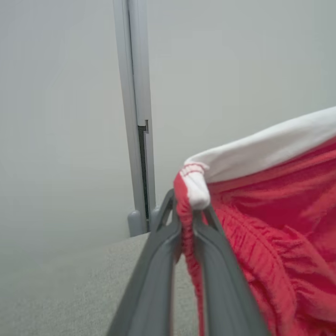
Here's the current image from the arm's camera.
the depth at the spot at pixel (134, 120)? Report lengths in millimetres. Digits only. 597
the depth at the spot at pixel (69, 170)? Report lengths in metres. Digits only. 0.58
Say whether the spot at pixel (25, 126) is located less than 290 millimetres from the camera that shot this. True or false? false
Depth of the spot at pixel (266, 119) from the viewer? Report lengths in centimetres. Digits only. 71
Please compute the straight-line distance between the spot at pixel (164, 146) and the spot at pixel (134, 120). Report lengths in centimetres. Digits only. 10
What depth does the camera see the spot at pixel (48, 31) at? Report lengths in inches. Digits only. 19
